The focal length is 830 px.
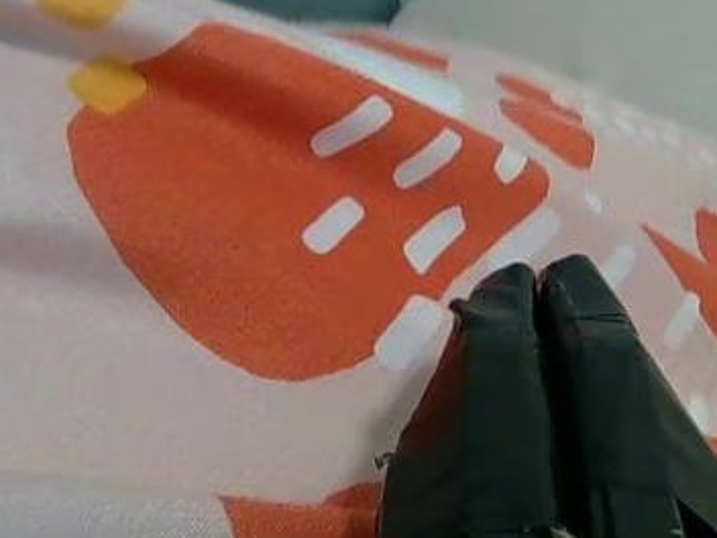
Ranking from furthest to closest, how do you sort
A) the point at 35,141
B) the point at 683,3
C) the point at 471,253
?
1. the point at 683,3
2. the point at 471,253
3. the point at 35,141

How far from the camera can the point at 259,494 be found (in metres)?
0.103

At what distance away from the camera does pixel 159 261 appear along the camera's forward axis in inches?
4.57

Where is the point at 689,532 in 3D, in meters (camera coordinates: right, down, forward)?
(0.028, 0.022, 0.068)

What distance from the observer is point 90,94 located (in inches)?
4.96

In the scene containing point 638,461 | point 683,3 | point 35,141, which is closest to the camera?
point 638,461

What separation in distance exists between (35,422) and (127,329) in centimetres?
1.7

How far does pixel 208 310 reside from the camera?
115 mm

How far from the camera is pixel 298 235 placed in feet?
0.417

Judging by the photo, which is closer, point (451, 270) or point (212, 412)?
point (212, 412)

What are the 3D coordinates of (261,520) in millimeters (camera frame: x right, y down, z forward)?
(-10, 27, 92)

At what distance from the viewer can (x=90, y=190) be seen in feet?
0.383

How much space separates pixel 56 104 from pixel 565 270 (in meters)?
0.077

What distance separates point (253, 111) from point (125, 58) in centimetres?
2.1

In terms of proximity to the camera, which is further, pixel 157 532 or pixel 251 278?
pixel 251 278

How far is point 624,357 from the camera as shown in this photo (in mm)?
79

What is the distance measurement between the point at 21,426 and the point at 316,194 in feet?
0.181

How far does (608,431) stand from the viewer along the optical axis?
72 millimetres

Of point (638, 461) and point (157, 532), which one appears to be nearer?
point (638, 461)

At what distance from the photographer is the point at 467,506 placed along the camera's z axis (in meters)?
0.066

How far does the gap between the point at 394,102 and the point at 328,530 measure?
0.077m

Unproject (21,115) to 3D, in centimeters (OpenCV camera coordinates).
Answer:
(-4.7, -2.2, 11.9)

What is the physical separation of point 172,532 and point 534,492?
4.1cm
